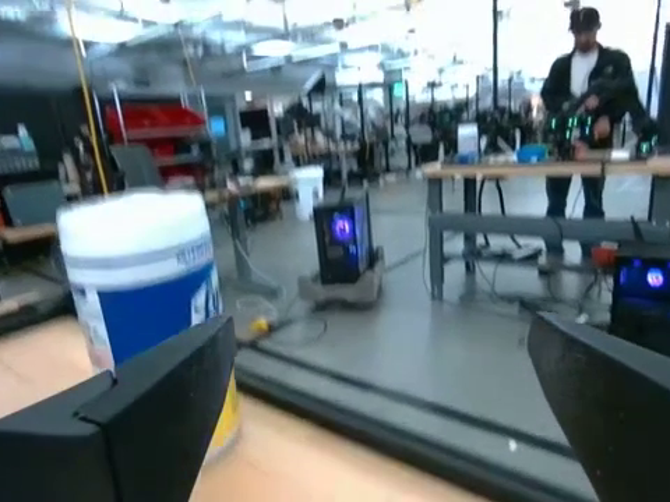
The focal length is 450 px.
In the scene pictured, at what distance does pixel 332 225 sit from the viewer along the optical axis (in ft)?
9.24

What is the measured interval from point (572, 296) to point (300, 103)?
326.2cm

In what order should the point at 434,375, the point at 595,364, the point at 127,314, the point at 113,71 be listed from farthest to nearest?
the point at 113,71 → the point at 434,375 → the point at 127,314 → the point at 595,364

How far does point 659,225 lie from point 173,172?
11.270 feet

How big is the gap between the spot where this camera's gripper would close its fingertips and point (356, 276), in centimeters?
274.6

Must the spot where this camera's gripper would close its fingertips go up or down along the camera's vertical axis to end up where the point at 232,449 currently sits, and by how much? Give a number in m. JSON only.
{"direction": "down", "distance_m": 0.144}

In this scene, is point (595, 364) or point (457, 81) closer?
point (595, 364)

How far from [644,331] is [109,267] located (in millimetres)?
2223

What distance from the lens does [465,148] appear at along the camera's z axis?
2.62 meters

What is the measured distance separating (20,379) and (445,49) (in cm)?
454.3

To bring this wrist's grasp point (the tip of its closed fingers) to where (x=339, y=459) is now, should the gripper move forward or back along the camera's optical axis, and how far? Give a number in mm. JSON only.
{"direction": "forward", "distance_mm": 237}

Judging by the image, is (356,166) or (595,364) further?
(356,166)

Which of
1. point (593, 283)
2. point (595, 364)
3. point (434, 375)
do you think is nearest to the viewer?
point (595, 364)

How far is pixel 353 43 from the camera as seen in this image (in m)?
4.51

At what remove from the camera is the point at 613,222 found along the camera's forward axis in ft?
6.65

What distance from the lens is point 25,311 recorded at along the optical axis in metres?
0.75

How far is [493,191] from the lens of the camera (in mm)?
3642

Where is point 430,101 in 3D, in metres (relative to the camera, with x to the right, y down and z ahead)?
(0.940, -1.474, 4.455)

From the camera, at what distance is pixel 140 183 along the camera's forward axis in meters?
2.83

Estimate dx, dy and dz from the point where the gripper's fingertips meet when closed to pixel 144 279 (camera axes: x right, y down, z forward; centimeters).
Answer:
(-14.9, 0.1, 21.8)

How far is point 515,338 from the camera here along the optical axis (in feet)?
6.73

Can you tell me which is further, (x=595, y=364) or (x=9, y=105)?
(x=9, y=105)

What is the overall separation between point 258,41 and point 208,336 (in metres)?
5.07

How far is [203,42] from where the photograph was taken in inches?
179.45

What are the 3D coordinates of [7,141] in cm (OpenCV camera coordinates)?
(-222.9, -74.6, 306.9)

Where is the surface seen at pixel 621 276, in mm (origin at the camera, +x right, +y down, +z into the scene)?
(1233, 111, 1928)

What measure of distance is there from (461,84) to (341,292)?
2.72m
